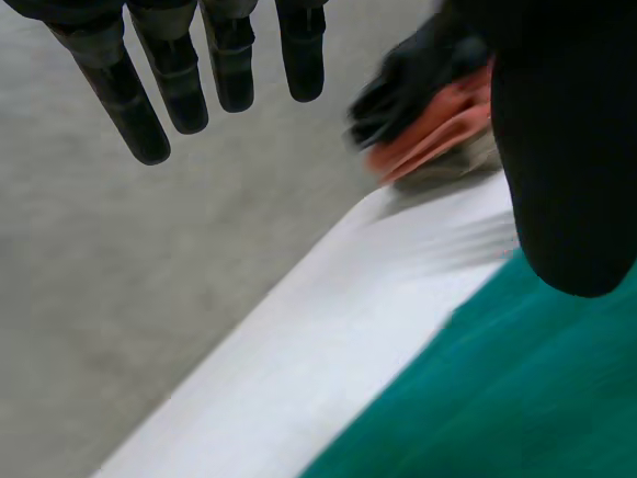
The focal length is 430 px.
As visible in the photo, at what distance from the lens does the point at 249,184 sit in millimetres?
833

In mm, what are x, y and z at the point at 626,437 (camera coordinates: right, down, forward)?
(132, 85, 184)

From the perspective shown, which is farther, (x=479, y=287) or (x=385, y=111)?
(x=385, y=111)

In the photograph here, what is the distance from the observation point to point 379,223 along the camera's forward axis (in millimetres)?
709

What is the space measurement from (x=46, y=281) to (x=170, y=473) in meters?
0.340

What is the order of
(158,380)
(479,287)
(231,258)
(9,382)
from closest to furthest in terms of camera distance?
(479,287) → (9,382) → (158,380) → (231,258)

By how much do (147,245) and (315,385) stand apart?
0.425 m

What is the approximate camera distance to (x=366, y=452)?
0.268 meters

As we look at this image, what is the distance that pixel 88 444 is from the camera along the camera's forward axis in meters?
0.578

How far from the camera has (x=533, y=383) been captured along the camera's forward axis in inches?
9.28

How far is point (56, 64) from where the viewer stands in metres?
0.668

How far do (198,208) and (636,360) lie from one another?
2.190 feet

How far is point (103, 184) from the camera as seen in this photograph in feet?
2.198

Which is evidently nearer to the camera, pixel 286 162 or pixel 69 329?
pixel 69 329

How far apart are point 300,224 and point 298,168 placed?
0.407 ft

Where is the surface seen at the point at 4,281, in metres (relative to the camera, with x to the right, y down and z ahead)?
(-0.420, 0.057, 0.565)

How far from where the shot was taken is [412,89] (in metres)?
0.533

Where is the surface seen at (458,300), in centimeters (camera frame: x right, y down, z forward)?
(11.7, 5.2, 35.9)

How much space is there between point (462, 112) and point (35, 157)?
0.596m

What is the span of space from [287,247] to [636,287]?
25.68 inches

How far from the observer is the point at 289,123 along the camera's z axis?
3.056ft

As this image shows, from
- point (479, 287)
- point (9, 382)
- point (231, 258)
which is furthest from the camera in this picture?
point (231, 258)

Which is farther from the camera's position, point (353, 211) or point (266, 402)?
point (353, 211)
